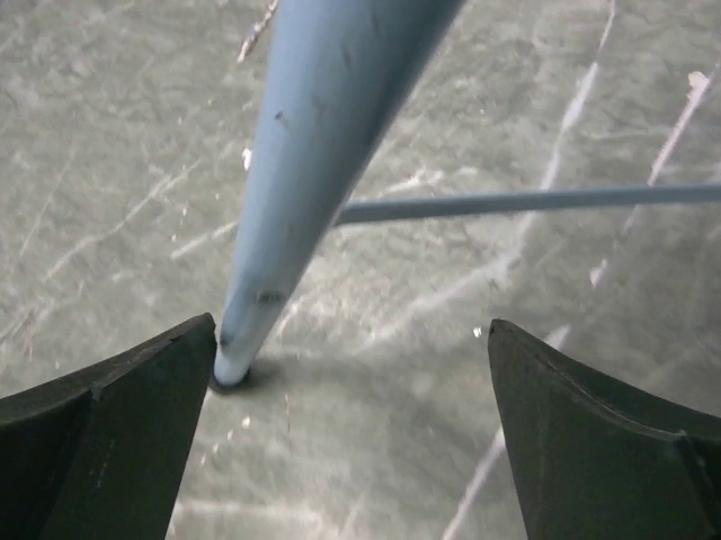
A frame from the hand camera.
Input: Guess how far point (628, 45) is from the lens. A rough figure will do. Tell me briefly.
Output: The camera sees point (628, 45) at a depth of 200 mm.
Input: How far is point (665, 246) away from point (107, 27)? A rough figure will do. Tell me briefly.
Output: Point (665, 246) and point (107, 27) are 372 mm apart.
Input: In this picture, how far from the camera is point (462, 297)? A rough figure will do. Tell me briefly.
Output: From the viewpoint of this photo, point (462, 297) is 204 mm away.
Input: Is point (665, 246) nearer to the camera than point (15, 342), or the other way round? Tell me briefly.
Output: Checking point (15, 342) against point (665, 246), the one with less depth is point (665, 246).
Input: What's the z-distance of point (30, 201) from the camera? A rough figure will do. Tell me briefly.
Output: Measured from the camera, point (30, 201) is 332 mm away.
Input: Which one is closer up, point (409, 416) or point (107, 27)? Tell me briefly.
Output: Weighing point (409, 416) against point (107, 27) for camera distance, the nearer is point (409, 416).
